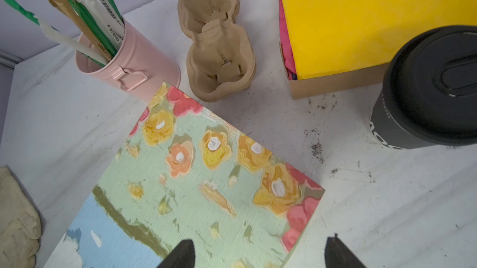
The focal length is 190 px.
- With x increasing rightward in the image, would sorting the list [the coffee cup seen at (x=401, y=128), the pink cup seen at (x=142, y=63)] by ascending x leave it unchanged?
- no
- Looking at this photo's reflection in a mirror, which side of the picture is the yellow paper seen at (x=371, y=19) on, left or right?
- left
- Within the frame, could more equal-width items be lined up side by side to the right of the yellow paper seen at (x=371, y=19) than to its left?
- no
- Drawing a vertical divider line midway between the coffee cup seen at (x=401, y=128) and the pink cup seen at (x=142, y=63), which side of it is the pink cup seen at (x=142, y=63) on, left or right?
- left
